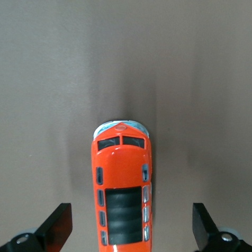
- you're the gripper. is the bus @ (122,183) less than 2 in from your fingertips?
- yes
